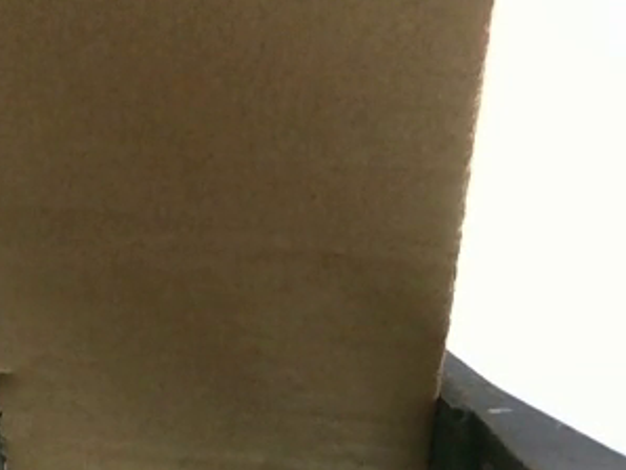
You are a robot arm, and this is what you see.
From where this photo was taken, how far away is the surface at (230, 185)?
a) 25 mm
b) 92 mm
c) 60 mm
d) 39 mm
b
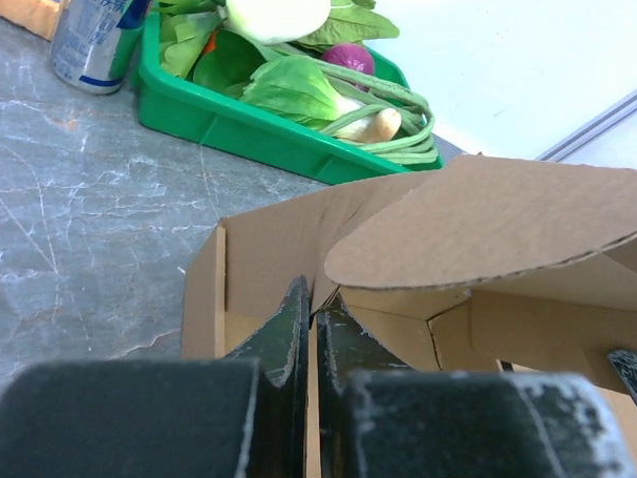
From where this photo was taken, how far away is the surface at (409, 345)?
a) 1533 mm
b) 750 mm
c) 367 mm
c
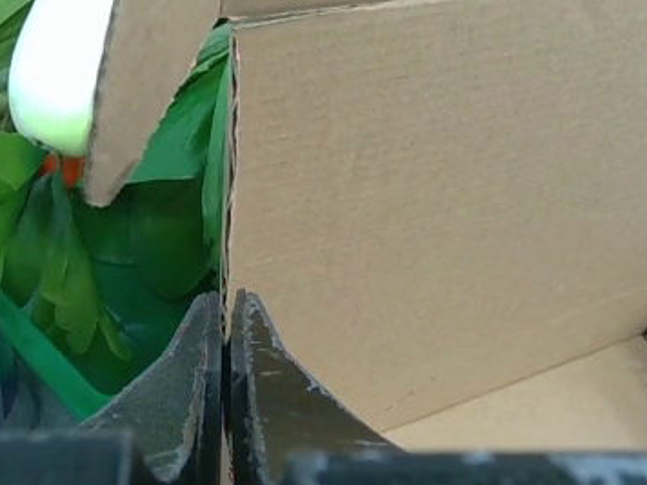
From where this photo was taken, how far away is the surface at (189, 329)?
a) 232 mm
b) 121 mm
b
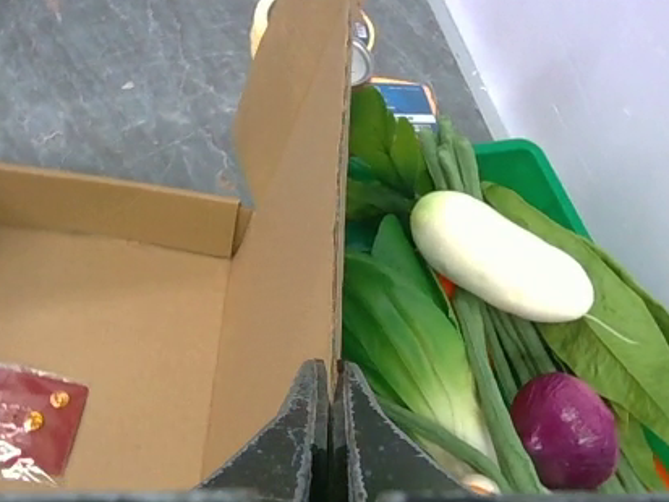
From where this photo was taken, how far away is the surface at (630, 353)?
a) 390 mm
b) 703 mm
a
